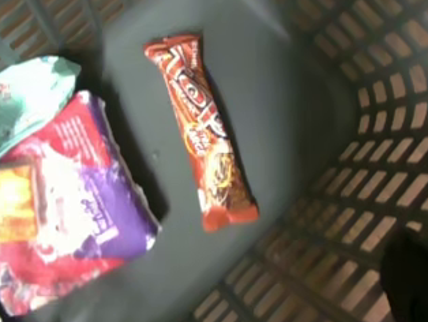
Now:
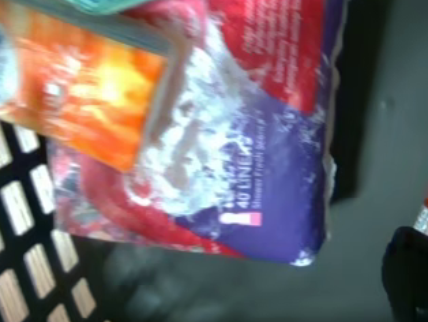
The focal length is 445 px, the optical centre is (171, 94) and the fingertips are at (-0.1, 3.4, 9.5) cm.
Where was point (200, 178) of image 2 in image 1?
[76, 224]
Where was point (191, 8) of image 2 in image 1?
[32, 144]
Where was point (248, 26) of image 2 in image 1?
[62, 139]
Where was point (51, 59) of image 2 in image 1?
out of view
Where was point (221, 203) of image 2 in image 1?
[93, 232]
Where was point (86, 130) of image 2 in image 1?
[4, 223]
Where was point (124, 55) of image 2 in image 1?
[9, 172]
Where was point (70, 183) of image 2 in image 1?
[6, 277]
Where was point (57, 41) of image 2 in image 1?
out of view
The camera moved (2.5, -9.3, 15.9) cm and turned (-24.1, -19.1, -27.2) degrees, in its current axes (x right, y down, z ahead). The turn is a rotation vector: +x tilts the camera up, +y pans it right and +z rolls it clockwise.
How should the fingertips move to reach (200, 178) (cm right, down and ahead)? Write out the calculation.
In image 1: (76, 224)
Lens distortion: small
With the camera's turn undone = (76, 224) rotated by (24.1, 19.1, 27.2) degrees = (220, 17)
Parallax in y = 17 - 178 = -161 px
Pixels from centre = 17 - 94 = -77 px
Depth = (focal length * move down - pixels from centre * move ahead) / parallax = (445 * (-9.3) - (-77) * 15.9) / (-161) = (-4138.5 - (-1224.3)) / (-161) = -2914.2 / (-161) = 18.1 cm
Right of the camera = (x - centre x) * depth / focal length = (200 - 171) * 18.1 / 445 = 1.2 cm
Down from the camera = (y - centre y) * depth / focal length = (178 - 94) * 18.1 / 445 = 3.4 cm
From the fingertips = (right, down, depth) - fingertips = (1.2, 3.4, 18.1) - (-0.1, 3.4, 9.5) = (1.3, 0.0, 8.6) cm
Would closing now pinch that exact spot? no
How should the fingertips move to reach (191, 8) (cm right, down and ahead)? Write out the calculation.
In image 1: (32, 144)
Lens distortion: small
With the camera's turn undone = (32, 144) rotated by (24.1, 19.1, 27.2) degrees = (215, -77)
Parallax in y = -77 - 8 = -85 px
Pixels from centre = -77 - 94 = -171 px
Depth = (focal length * move down - pixels from centre * move ahead) / parallax = (445 * (-9.3) - (-171) * 15.9) / (-85) = (-4138.5 - (-2718.9)) / (-85) = -1419.6 / (-85) = 16.7 cm
Right of the camera = (x - centre x) * depth / focal length = (191 - 171) * 16.7 / 445 = 0.8 cm
Down from the camera = (y - centre y) * depth / focal length = (8 - 94) * 16.7 / 445 = -3.2 cm
From the fingertips = (right, down, depth) - fingertips = (0.8, -3.2, 16.7) - (-0.1, 3.4, 9.5) = (0.9, -6.6, 7.2) cm
Would closing now pinch that exact spot? no
